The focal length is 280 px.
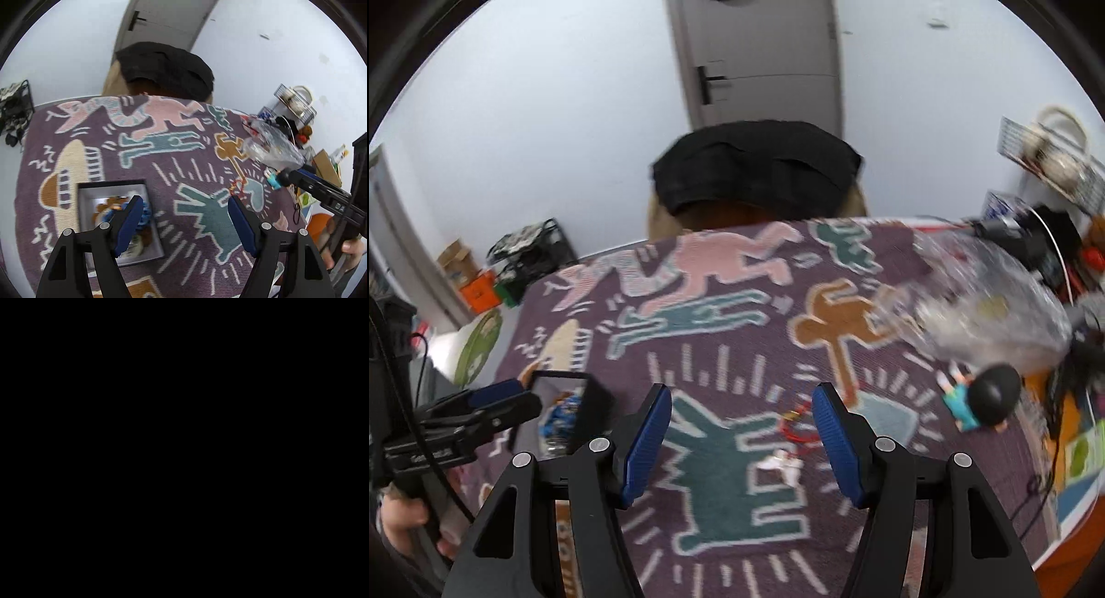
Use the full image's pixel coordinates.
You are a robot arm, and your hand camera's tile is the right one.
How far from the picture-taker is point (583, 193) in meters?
1.442

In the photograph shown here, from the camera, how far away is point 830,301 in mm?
368

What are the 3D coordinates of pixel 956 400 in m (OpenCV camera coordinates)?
(0.229, 0.090, 0.227)

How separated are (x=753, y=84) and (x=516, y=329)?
1.522m

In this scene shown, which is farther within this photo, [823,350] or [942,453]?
[823,350]

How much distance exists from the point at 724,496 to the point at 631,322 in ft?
0.888

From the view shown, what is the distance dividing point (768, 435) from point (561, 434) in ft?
0.748

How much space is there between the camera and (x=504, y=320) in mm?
1620

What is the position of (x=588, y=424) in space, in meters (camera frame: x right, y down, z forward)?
(-0.162, 0.113, 0.252)

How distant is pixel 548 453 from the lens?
0.784 ft

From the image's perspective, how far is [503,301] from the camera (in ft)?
5.832

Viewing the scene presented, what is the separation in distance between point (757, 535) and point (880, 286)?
13.83 inches

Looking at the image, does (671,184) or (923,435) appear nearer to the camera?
(923,435)

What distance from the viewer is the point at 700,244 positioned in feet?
1.473

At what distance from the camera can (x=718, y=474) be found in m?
0.242

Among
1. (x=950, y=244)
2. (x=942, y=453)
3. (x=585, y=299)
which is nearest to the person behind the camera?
(x=942, y=453)

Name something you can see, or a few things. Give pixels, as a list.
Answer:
- grey door (760, 64)
- small doll (981, 400)

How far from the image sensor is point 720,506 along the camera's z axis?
0.219 metres
